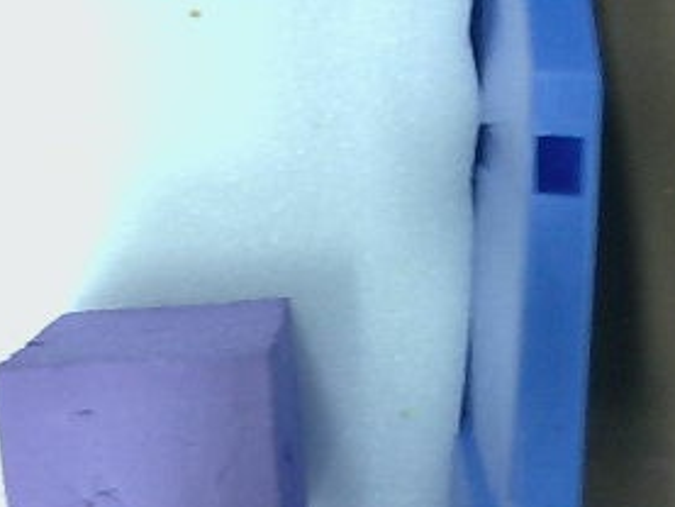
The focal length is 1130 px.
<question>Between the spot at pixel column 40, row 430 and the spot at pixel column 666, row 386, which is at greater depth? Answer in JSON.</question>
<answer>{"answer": "spot at pixel column 666, row 386"}</answer>
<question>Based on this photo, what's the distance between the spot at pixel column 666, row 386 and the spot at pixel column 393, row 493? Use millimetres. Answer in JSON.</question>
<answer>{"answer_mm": 89}</answer>
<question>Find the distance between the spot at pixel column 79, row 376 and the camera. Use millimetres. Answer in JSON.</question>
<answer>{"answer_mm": 256}</answer>
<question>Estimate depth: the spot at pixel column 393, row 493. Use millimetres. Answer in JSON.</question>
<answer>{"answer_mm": 311}</answer>
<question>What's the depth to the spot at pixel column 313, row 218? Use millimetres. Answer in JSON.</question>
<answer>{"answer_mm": 302}</answer>
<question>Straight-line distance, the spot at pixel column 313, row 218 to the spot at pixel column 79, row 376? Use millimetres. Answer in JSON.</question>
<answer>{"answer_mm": 77}</answer>
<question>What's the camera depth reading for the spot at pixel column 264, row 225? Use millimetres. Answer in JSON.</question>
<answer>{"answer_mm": 303}</answer>
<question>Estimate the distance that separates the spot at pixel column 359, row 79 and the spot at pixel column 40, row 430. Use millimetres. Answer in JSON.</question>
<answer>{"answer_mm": 117}</answer>
